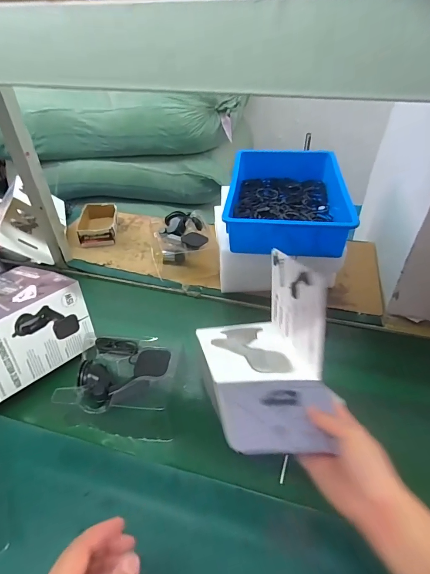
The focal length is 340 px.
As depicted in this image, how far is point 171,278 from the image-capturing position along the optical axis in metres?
0.931

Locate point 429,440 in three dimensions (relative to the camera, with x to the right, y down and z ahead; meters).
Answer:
(0.479, 0.342, 0.752)

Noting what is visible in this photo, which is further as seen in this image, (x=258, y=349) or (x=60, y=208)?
(x=60, y=208)

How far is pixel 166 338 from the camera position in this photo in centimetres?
84.7

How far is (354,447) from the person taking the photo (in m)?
0.375

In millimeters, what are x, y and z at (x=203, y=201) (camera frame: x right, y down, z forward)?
(-64, -455, 1789)

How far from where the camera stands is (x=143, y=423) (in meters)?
0.592

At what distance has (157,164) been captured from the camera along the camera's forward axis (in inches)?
69.99

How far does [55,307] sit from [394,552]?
1.954ft

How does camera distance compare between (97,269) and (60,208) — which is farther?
(60,208)

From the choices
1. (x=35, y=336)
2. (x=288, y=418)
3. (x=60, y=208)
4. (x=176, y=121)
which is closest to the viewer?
(x=288, y=418)

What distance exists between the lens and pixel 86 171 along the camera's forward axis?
1.860 metres

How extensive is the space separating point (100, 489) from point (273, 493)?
0.263m

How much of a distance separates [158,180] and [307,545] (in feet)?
5.618

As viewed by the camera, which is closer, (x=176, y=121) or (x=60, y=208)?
(x=60, y=208)

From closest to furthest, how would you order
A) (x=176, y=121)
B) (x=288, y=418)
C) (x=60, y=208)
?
(x=288, y=418) < (x=60, y=208) < (x=176, y=121)

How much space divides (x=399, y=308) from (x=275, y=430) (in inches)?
23.00

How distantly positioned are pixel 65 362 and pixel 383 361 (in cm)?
69.3

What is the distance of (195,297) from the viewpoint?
0.858 meters

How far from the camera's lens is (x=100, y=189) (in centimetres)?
193.3

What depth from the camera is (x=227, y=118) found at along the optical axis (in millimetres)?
1577

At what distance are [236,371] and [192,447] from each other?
7.01 inches

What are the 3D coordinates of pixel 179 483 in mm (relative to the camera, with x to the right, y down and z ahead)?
(-54, 299, 513)
